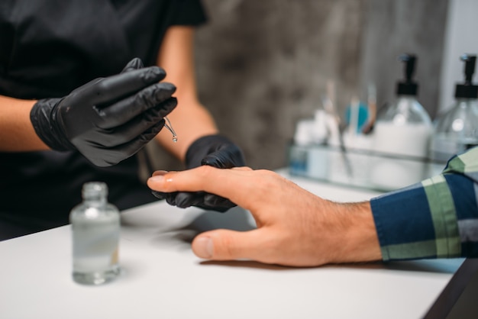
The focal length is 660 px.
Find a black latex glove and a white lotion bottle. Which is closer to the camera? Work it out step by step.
Black latex glove: pixel (108, 114), depth ≈ 71.9 cm
White lotion bottle: pixel (401, 136), depth ≈ 108.2 cm
Comparison: 71.9 < 108.2
Answer: black latex glove
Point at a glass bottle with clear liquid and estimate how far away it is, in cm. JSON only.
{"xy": [95, 236], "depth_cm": 64.9}
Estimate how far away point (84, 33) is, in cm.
101.6
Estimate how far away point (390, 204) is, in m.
0.75
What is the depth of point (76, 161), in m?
1.05
